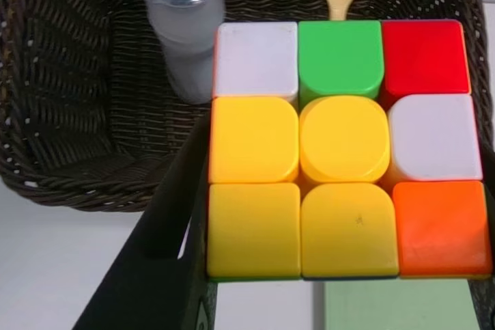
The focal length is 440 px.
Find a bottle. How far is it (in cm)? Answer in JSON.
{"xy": [181, 6], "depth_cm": 20.4}
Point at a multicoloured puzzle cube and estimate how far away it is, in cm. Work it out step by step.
Pixel: (343, 149)
Edge pixels: (210, 151), (478, 147)
Span in pixels = √((478 - 210)² + (151 - 147)²) = 268 px
Real span ≈ 6.1 cm
Depth = focal length × real span / span in pixels = 440 × 6.1 / 268 = 10.0 cm
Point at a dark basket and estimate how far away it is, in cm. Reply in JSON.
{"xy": [51, 94], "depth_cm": 27.9}
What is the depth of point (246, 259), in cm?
9.2
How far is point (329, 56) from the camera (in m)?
0.106
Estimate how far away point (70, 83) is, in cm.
29.9
